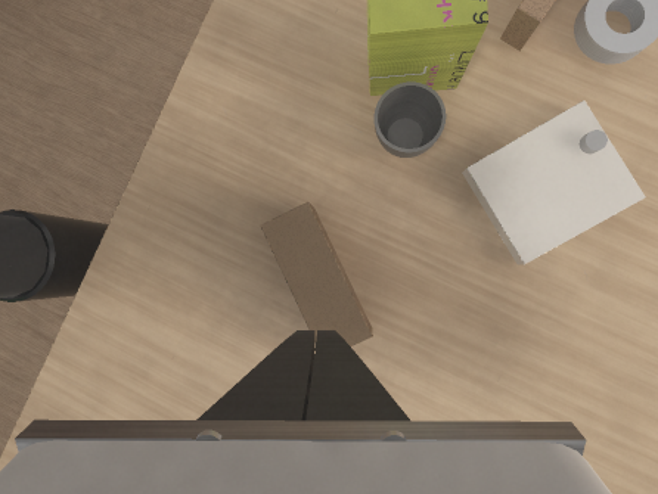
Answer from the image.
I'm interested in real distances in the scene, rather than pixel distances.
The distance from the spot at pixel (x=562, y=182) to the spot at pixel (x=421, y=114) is 5 inches.
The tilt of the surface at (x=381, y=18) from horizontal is 0 degrees.
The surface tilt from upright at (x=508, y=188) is 90 degrees.
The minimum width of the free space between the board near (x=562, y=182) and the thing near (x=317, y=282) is 5 inches.
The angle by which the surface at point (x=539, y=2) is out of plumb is 89 degrees.
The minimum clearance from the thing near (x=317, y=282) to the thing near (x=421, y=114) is 3 inches.
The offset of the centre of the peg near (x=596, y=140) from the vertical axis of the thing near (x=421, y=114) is 6 inches.
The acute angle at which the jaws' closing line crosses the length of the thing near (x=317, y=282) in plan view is 64 degrees.
